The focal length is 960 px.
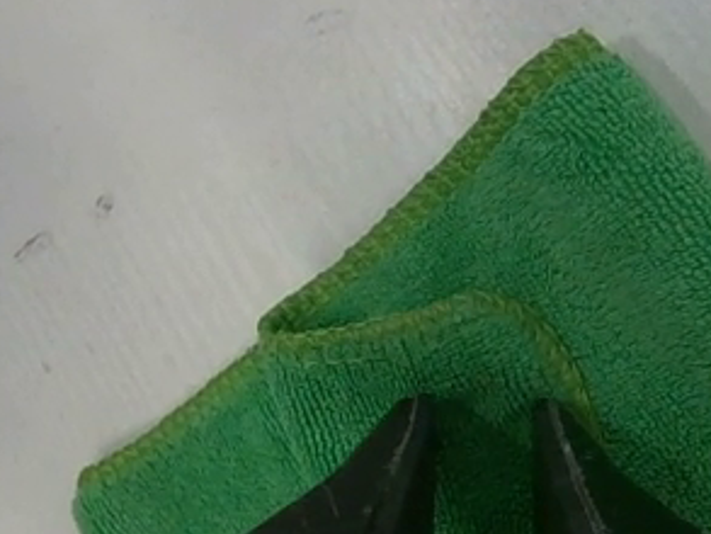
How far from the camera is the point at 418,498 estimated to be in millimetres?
117

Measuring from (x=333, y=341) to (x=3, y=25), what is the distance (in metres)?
0.10

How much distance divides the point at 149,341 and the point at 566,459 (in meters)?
0.11

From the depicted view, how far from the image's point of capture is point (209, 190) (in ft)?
0.61

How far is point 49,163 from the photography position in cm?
20.5

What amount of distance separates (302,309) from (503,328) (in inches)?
1.49

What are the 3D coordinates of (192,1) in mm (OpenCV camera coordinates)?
(-29, -48, 181)

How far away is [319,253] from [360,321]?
0.054ft

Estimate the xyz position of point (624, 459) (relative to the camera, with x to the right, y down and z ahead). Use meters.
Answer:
(0.042, 0.031, 0.146)

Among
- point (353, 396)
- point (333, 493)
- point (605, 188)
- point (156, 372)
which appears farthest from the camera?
point (156, 372)

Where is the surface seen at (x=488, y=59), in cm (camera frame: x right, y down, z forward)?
(2.1, -3.3, 15.3)

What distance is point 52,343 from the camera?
21.1cm

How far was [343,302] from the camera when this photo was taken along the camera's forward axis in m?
0.17

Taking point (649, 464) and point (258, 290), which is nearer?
point (649, 464)

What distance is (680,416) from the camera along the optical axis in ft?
0.46

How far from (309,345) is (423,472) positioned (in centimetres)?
5.1

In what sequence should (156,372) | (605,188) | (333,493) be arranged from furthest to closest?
(156,372), (605,188), (333,493)

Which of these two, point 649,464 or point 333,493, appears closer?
point 333,493

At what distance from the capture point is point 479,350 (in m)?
0.15

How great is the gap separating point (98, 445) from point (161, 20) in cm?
8.8

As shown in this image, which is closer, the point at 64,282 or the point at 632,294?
the point at 632,294

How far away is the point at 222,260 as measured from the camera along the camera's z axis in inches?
7.30

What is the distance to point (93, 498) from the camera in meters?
0.20
